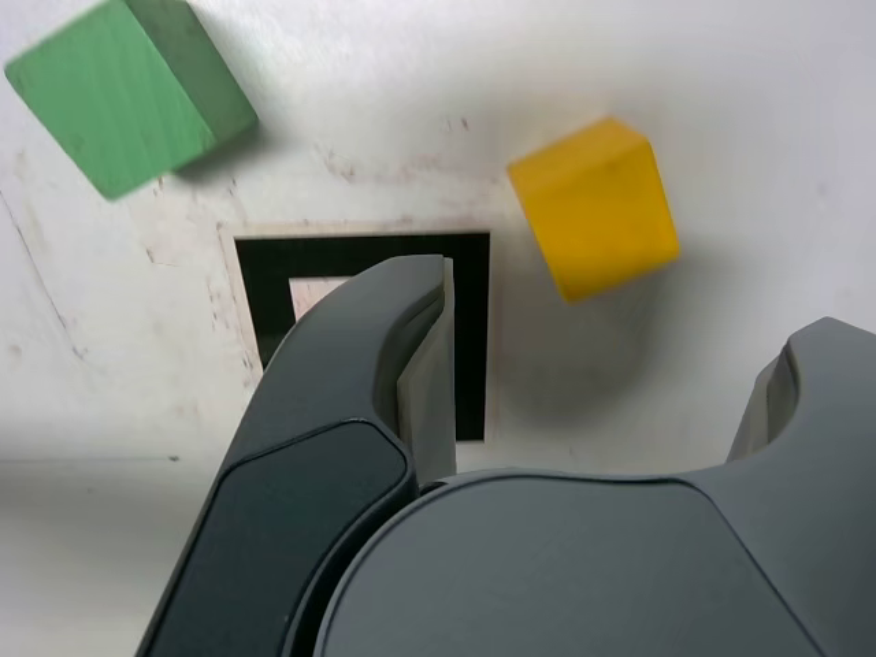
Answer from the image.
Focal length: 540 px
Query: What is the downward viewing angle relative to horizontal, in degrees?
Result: 59°
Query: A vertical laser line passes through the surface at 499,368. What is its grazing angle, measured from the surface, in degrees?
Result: 90°
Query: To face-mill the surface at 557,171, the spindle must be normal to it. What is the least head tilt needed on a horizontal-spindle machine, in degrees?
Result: 0°
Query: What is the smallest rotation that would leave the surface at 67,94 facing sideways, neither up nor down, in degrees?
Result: 89°
